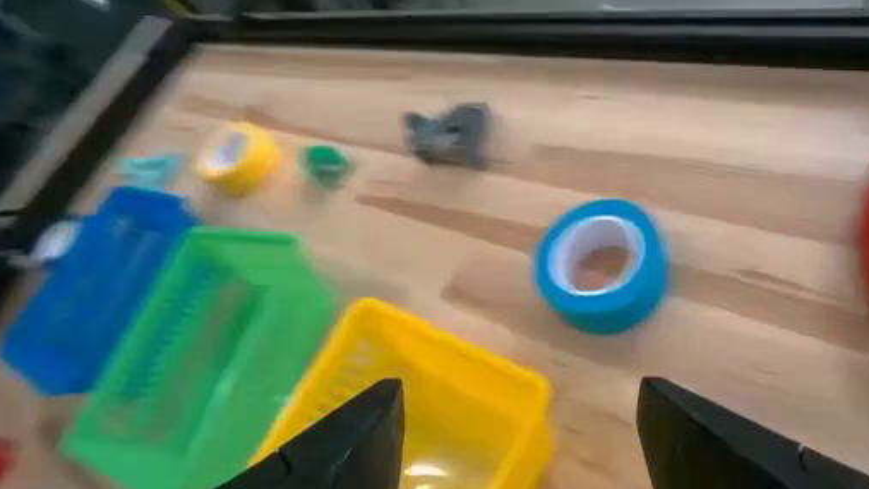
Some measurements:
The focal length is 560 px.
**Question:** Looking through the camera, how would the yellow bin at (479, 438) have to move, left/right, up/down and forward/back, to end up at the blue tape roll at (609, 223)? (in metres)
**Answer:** right 0.063 m / up 0.104 m / back 0.003 m

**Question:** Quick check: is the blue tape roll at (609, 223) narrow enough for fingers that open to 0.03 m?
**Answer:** no

